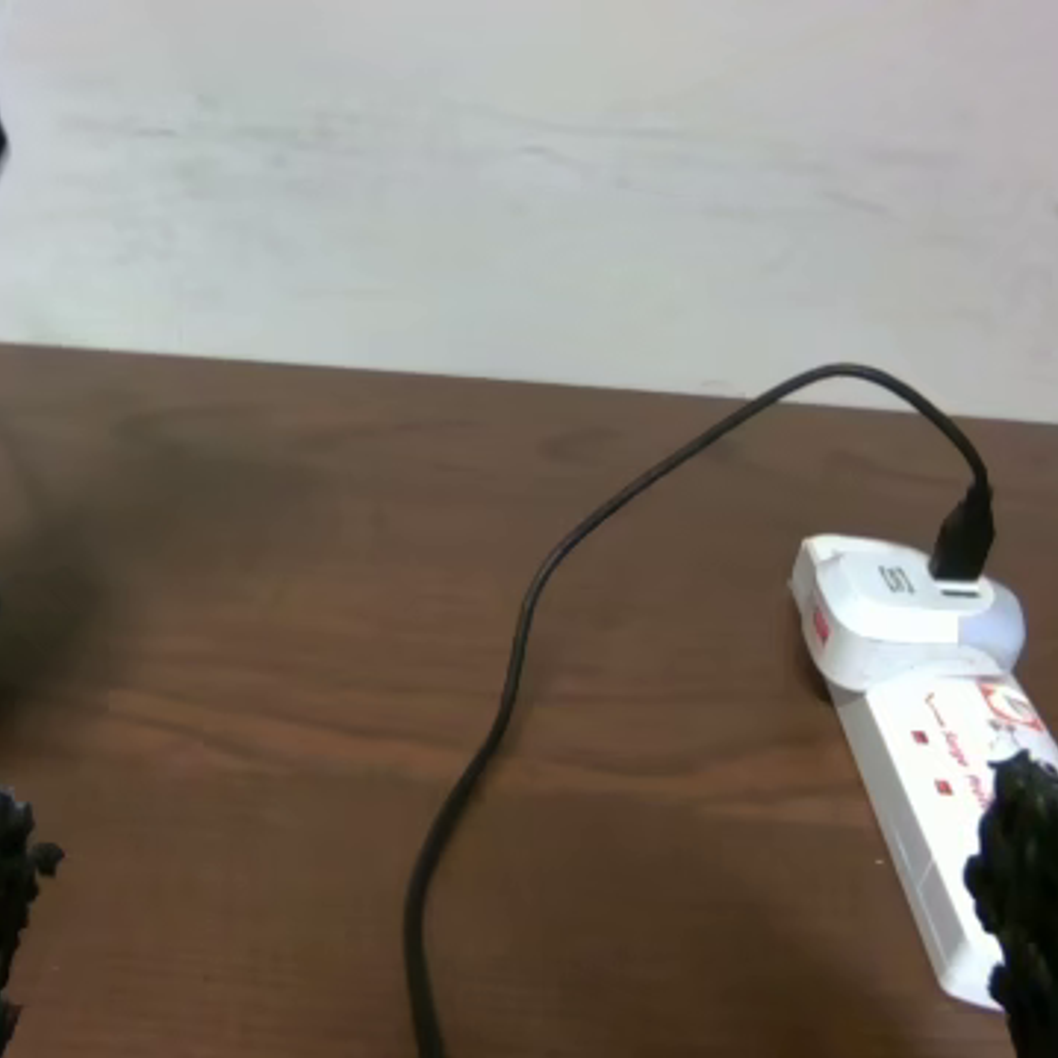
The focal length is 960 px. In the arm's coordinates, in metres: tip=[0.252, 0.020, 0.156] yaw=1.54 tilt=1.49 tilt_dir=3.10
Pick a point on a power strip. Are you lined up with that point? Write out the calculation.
Power strip: pixel (915, 638)
Going straight down, the gripper lands: below the picture
Error right in the picture ~ 0.151 m
Error up in the picture ~ 0.197 m
Picture right, in the arm's axes = (cos(yaw), sin(yaw)) = (cos(1.54), sin(1.54)) = (0.031, 1.000)
Picture up, in the arm's axes = (-sin(yaw), cos(yaw)) = (-1.000, 0.031)
Move = error right * picture right + error up * picture up = 0.151 * (0.031, 1.000) + 0.197 * (-1.000, 0.031) = (-0.192, 0.157) m
Goal = tip + move = (0.252, 0.020) + (-0.192, 0.157) = (0.060, 0.177) m
Distance to move = sqrt((-0.192)**2 + 0.157**2) = 0.248 m
Lined up (within 0.02 m)? 0.248 >= 0.02, so no
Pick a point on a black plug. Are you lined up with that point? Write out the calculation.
Black plug: pixel (968, 531)
Going straight down, the gripper lands: below the picture
Error right in the picture ~ 0.170 m
Error up in the picture ~ 0.218 m
Picture right, in the arm's axes = (cos(yaw), sin(yaw)) = (cos(1.54), sin(1.54)) = (0.031, 1.000)
Picture up, in the arm's axes = (-sin(yaw), cos(yaw)) = (-1.000, 0.031)
Move = error right * picture right + error up * picture up = 0.170 * (0.031, 1.000) + 0.218 * (-1.000, 0.031) = (-0.213, 0.177) m
Goal = tip + move = (0.252, 0.020) + (-0.213, 0.177) = (0.039, 0.197) m
Distance to move = sqrt((-0.213)**2 + 0.177**2) = 0.277 m
Lined up (within 0.02 m)? 0.277 >= 0.02, so no
